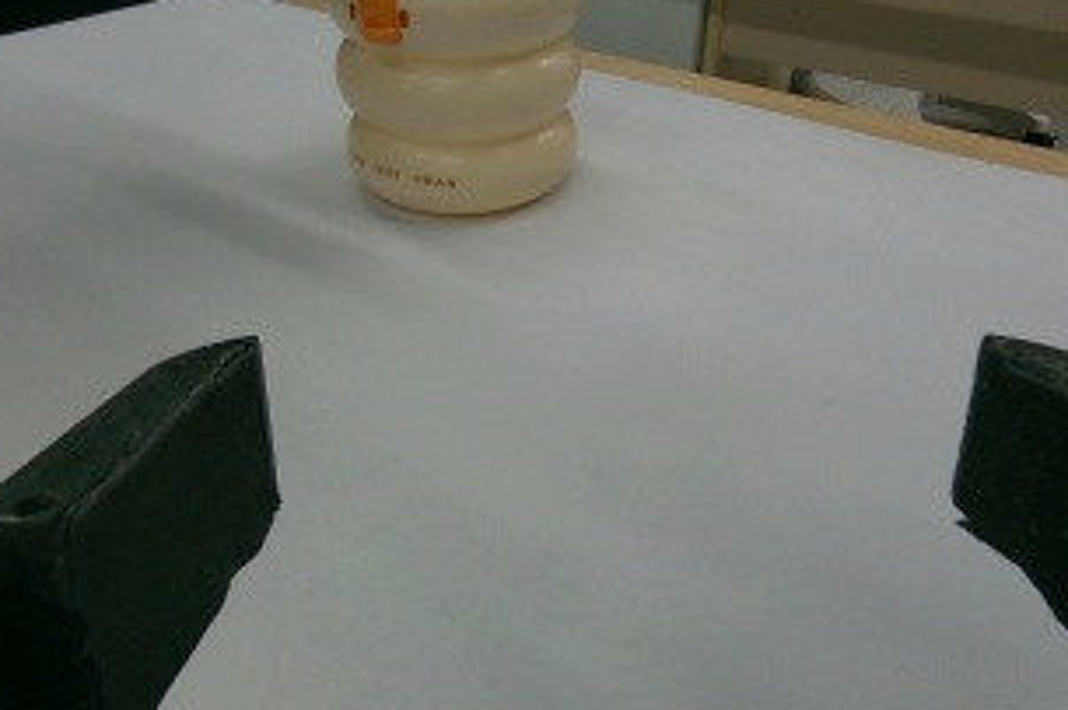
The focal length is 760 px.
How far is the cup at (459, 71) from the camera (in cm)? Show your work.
True size ≈ 9.7 cm
Endpoints: (337, 71), (579, 71)
Size in pixels = 579 - 337 = 242 px
Distance from the camera = focal length × true size / size in pixels = 760 × 9.7 / 242 = 30.5 cm
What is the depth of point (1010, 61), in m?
1.244
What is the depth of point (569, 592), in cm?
17.8
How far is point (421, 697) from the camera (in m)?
0.157
